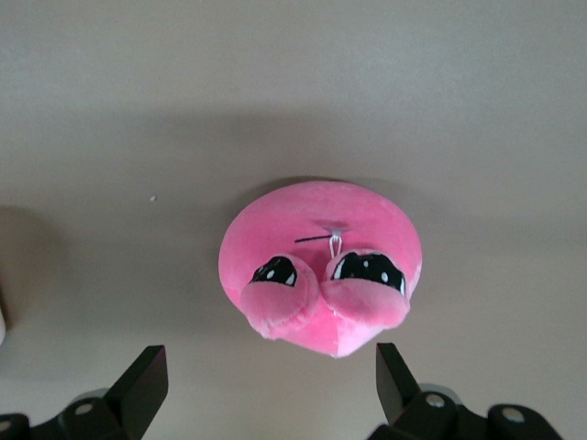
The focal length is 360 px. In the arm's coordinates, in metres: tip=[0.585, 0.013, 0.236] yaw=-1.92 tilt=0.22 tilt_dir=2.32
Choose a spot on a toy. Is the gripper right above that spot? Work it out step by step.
Toy: at (321, 266)
Spot straight below the gripper: (287, 284)
Error right in the image ≈ 0.021 m
Error up in the image ≈ -0.001 m
Image right, in the arm's axes = (cos(yaw), sin(yaw)) = (cos(-1.92), sin(-1.92)) = (-0.342, -0.940)
Image up, in the arm's axes = (-sin(yaw), cos(yaw)) = (0.940, -0.342)
Move = error right * image right + error up * image up = 0.021 * (-0.342, -0.940) + (-0.001) * (0.940, -0.342) = (-0.008, -0.019) m
Goal = tip + move = (0.585, 0.013) + (-0.008, -0.019) = (0.577, -0.006) m
Length of the move = sqrt((-0.008)^2 + (-0.019)^2) = 0.021 m
Lined up (within 0.02 m)? 0.021 >= 0.02, so no
